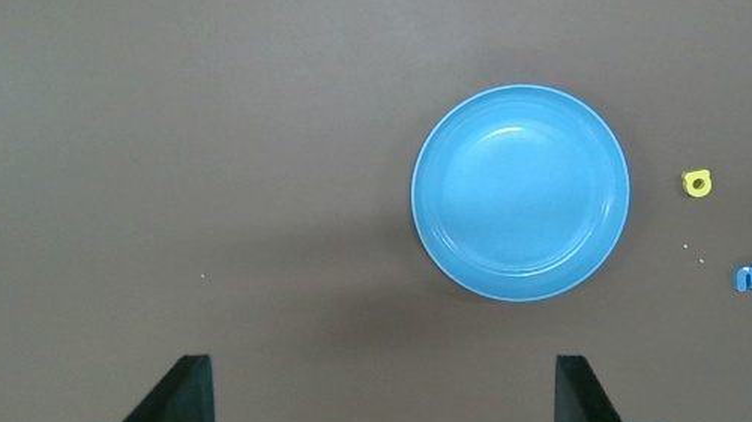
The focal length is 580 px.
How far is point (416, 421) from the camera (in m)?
0.562
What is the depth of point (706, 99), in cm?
54.6
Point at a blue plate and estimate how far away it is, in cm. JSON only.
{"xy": [523, 185], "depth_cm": 54.2}
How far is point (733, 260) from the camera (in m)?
0.558
